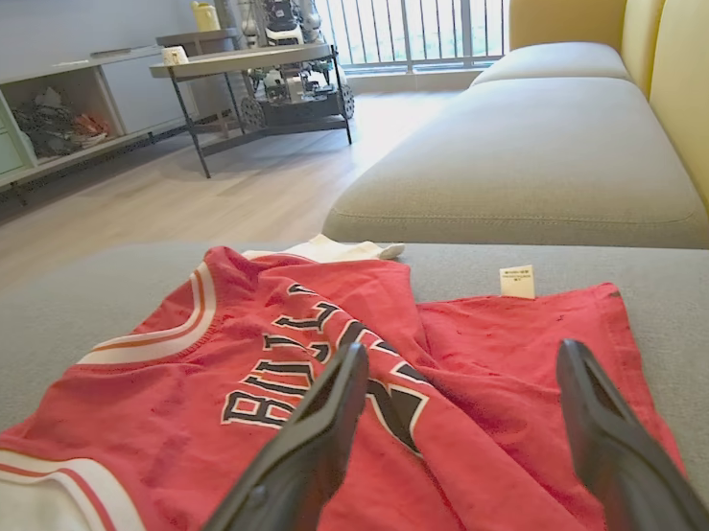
From the surface at (x=682, y=232) to the surface at (x=274, y=31) it is 286 centimeters.
With the surface at (x=250, y=385) set to zero depth, the surface at (x=682, y=232) sits at 23 centimeters.
The distance from the camera to the surface at (x=482, y=391) comes out to 23 centimeters.
The front-to-back separation from the surface at (x=423, y=374) back to the surface at (x=359, y=17) is 375 centimeters.
The actual distance between the surface at (x=359, y=17) and the surface at (x=672, y=177) is close to 386 centimeters.
Seen from the camera, the surface at (x=672, y=177) lies at a depth of 62 centimeters.
The surface at (x=274, y=31) sits 296 centimeters from the camera.
